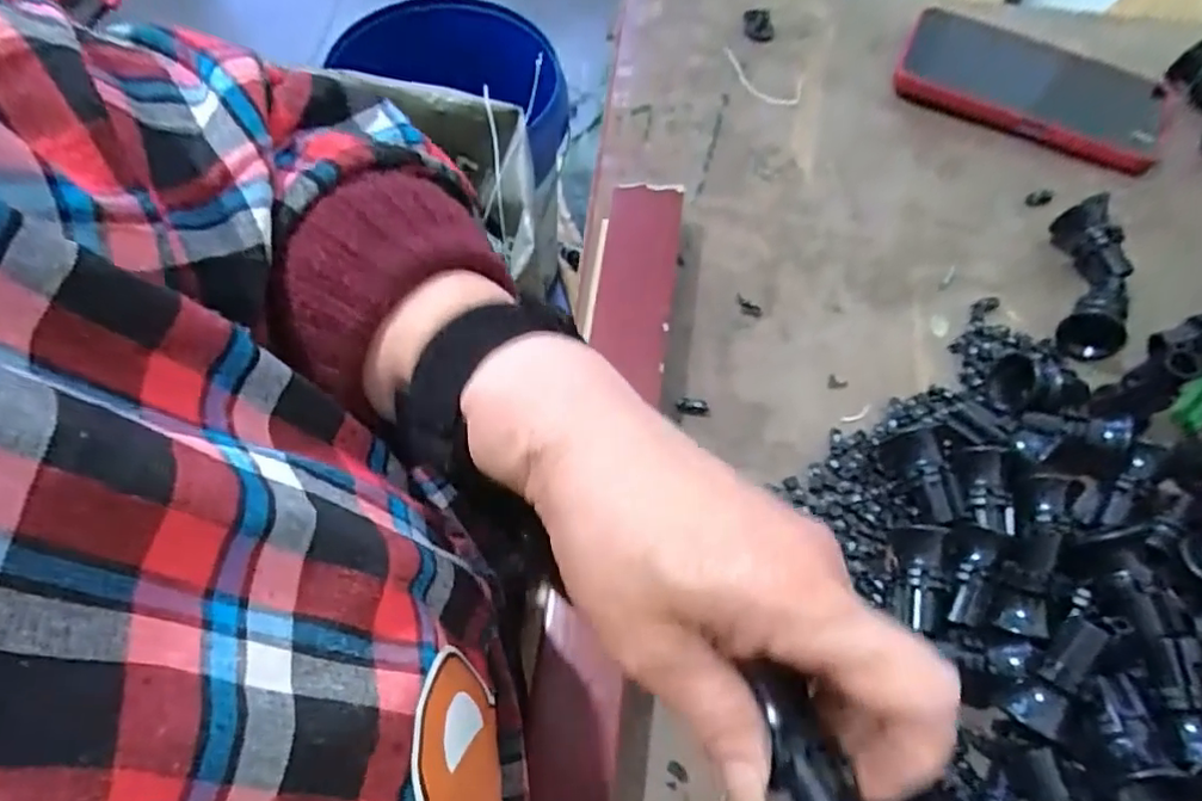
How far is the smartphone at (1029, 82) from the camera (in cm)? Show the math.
Edge pixels: (904, 46), (1160, 133)
Physical size across the line of sight: about 17.3 cm
Size in the image = sqrt((1160 - 904)^2 + (133 - 46)^2) = 270 px
Focal length: about 700 px
Depth = focal length * physical size / size in the image = 700 * 17.3 / 270 = 44.9 cm
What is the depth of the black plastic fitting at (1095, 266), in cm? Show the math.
Edge pixels: (1088, 197), (1097, 362)
Physical size across the line of sight: about 9.0 cm
Size in the image = sqrt((1097 - 1088)^2 + (362 - 197)^2) = 165 px
Depth = focal length * physical size / size in the image = 700 * 9.0 / 165 = 38.2 cm
